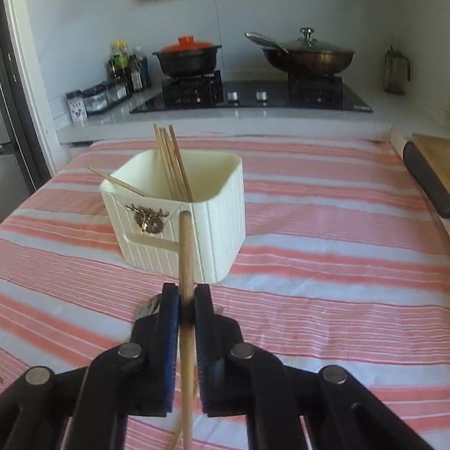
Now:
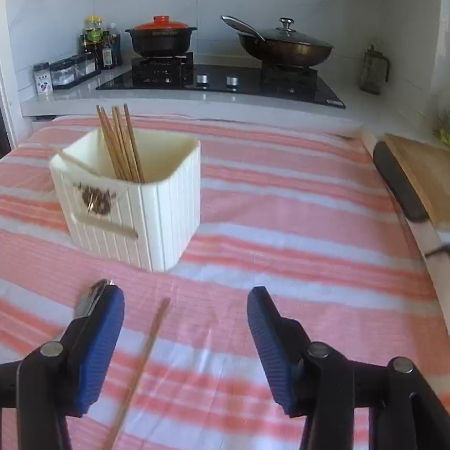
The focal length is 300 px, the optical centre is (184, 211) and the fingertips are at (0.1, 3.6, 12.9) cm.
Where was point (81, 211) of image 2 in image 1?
[133, 232]
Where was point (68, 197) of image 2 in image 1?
[121, 218]
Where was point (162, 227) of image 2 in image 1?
[213, 242]
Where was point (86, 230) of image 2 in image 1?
[139, 249]
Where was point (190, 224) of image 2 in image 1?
[237, 237]
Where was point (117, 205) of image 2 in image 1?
[170, 223]
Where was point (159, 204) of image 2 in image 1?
[209, 220]
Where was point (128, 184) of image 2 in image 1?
[179, 203]
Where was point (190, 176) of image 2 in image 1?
[235, 192]
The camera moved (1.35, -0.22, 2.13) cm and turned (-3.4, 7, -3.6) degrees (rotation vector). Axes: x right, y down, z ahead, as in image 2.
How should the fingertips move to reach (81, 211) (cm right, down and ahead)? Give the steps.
Same point in image 1: (133, 232)
Lens distortion: too large to triangulate
Estimated depth ≈ 34.3 cm
Right of the camera ≈ -12.3 cm
Down from the camera ≈ 0.0 cm
From the fingertips = (right, down, depth) - fingertips = (-12.3, 0.0, 34.3) - (0.1, 3.6, 12.9) = (-12.4, -3.6, 21.4) cm
Between the fingers? no
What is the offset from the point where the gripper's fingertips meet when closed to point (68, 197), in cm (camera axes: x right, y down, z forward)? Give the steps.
Same point in image 1: (121, 218)
Lens distortion: too large to triangulate
Estimated depth ≈ 33.8 cm
Right of the camera ≈ -13.8 cm
Down from the camera ≈ -1.7 cm
From the fingertips = (right, down, depth) - fingertips = (-13.8, -1.7, 33.8) - (0.1, 3.6, 12.9) = (-13.9, -5.3, 20.9) cm
Between the fingers? no
